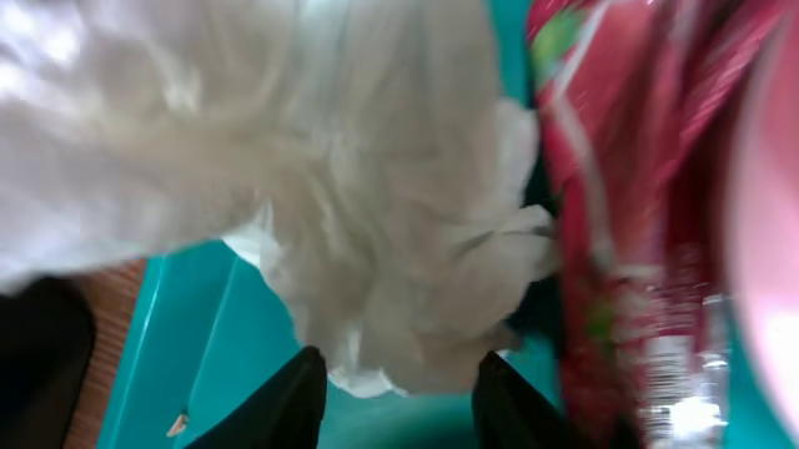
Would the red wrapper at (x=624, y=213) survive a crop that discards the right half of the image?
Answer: No
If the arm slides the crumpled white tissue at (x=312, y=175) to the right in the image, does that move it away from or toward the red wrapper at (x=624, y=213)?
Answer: Toward
